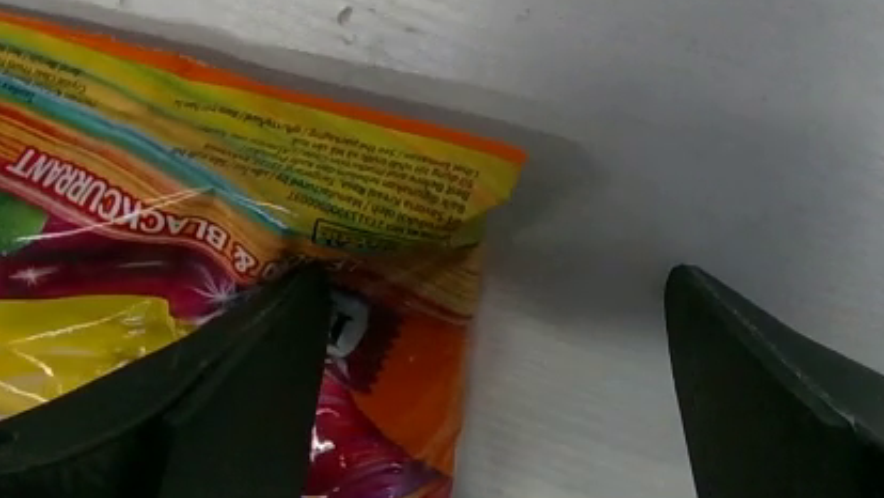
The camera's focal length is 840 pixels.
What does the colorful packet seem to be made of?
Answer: Shiny, flexible plastic film
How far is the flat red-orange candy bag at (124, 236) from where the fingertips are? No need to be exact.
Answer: The flat red-orange candy bag at (124, 236) is 62 millimeters away.
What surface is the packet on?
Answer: It is lying on a plain, light grey surface with some scuff marks.
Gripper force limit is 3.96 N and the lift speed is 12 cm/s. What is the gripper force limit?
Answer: 3.96 N
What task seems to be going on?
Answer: Picking up a colorful packet
